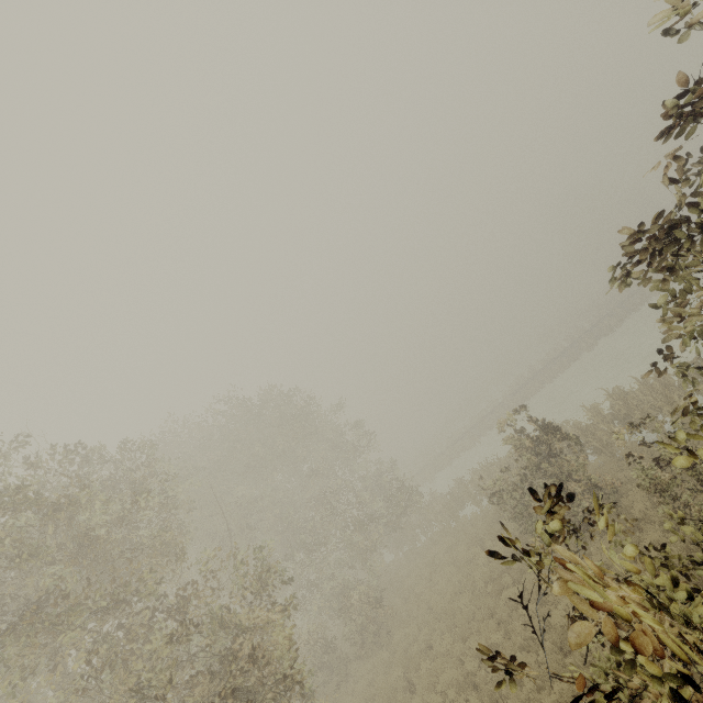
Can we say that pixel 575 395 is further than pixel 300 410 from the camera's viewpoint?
Yes

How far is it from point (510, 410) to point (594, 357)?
9362 mm

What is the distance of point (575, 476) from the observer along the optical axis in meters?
11.1

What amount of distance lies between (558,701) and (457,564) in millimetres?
8889

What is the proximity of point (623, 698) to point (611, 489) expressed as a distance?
10683mm

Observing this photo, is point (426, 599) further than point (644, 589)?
Yes

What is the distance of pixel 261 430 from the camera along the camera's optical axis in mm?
23781

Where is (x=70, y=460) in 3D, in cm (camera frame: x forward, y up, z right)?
(874, -272, -698)

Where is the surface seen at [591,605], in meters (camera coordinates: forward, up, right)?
(1.11, -0.80, 0.76)

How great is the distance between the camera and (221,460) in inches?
788

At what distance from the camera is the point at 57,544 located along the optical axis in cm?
772

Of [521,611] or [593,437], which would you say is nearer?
[521,611]

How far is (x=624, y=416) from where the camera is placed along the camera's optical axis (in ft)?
48.9

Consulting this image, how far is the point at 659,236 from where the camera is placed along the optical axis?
3.89 metres

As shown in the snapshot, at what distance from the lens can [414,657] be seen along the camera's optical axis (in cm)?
1201

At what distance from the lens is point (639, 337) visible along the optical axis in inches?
1120

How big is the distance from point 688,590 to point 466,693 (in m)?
11.3

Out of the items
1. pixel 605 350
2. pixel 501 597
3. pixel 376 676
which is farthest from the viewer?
pixel 605 350

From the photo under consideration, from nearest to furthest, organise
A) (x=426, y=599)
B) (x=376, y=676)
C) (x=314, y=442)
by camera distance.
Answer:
(x=376, y=676) → (x=426, y=599) → (x=314, y=442)

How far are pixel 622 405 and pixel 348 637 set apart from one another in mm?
15470
